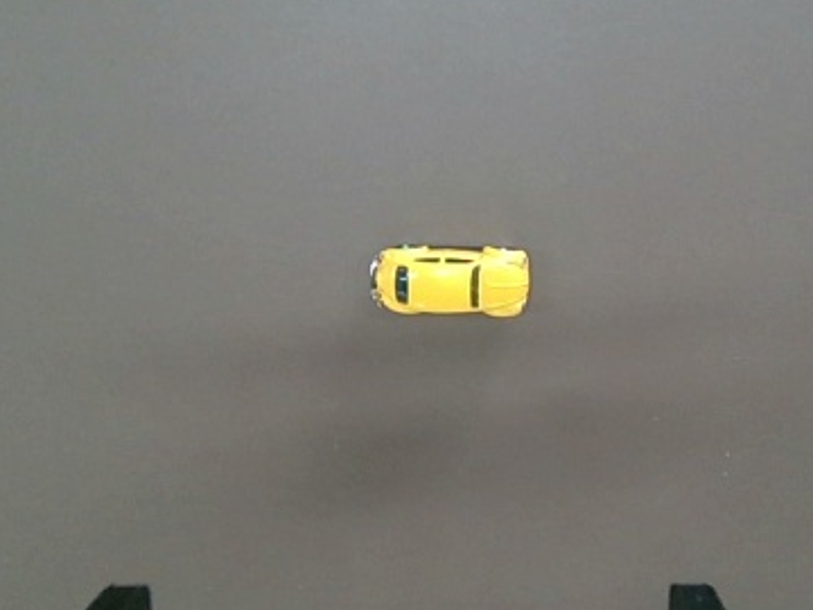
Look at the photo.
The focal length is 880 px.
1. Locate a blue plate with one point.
Not in frame
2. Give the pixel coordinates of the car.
(450,281)
